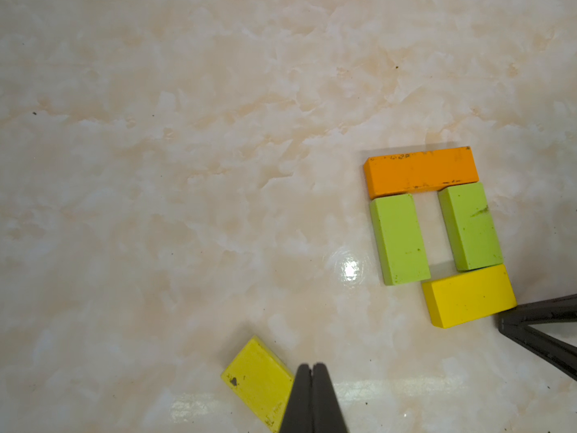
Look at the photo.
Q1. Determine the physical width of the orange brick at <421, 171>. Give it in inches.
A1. Around 1.2 inches.

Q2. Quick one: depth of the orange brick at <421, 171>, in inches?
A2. Around 8.3 inches.

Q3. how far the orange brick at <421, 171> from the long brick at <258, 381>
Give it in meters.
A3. Around 0.179 meters.

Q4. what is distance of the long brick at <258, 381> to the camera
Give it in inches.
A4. Around 6.6 inches.

